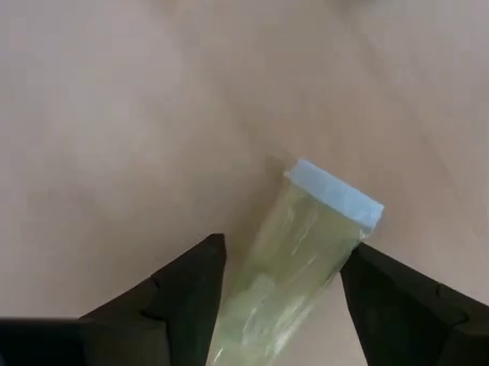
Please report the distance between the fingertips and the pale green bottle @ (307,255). Around 1.1 centimetres
